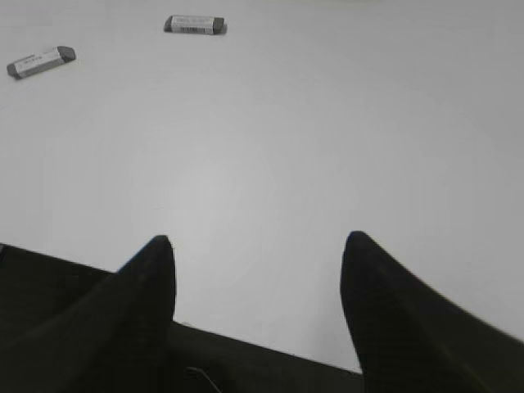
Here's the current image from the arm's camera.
The along-axis distance from the fingertips to the grey-and-white eraser near (177,24) works out to 34.9 cm.
From the hand's current position, the grey-and-white eraser near (177,24) is to the left.
